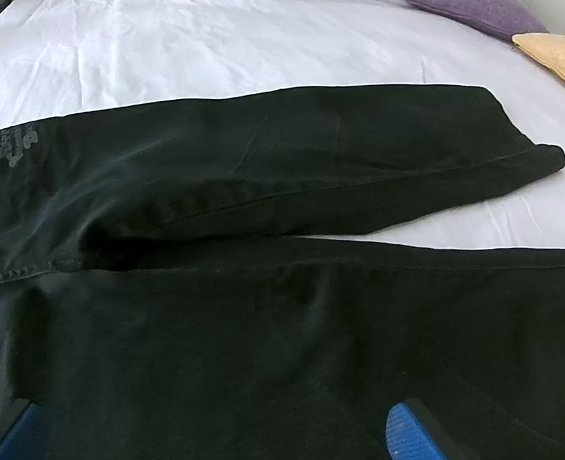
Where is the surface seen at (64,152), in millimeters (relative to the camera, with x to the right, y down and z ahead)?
(-177, -68, 305)

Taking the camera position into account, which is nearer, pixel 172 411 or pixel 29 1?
pixel 172 411

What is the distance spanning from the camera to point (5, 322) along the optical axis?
0.183 m

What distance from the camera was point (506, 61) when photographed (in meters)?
0.594

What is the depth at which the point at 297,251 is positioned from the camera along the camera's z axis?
24.6 centimetres

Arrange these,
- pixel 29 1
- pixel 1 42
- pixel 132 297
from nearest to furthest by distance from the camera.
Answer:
pixel 132 297
pixel 1 42
pixel 29 1

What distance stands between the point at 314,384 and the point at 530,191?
28.1cm

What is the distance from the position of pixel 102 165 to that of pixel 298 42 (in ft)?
1.129

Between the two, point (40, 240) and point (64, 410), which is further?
point (40, 240)

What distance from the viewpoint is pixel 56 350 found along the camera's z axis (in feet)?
0.582

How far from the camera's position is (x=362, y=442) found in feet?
0.546

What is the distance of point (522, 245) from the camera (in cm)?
28.0

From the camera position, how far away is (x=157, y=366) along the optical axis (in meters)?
0.181

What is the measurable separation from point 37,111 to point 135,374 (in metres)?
0.335

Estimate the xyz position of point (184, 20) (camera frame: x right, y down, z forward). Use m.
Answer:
(-0.140, -0.335, 0.585)

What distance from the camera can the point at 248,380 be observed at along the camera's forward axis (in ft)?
0.599

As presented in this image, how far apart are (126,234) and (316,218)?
0.117 metres

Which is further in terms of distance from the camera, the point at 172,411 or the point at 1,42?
the point at 1,42

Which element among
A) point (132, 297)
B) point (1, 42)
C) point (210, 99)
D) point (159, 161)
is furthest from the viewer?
point (1, 42)

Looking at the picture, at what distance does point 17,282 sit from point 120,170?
11.3 centimetres

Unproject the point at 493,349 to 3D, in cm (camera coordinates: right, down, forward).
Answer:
(12.4, 6.3, 20.9)

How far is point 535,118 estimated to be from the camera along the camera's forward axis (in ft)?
1.459

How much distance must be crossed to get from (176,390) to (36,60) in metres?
0.536
